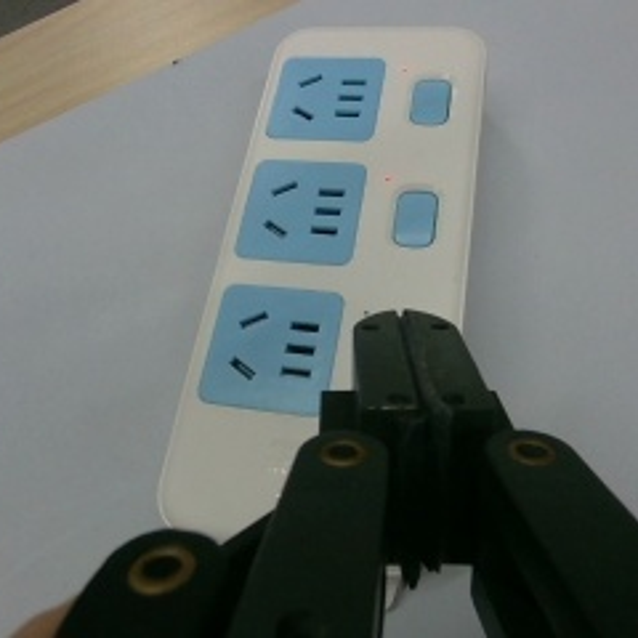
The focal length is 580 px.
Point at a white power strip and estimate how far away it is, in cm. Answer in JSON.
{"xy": [346, 237], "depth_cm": 16.1}
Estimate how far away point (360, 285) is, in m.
0.15
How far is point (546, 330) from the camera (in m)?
0.17
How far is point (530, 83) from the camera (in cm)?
21.3
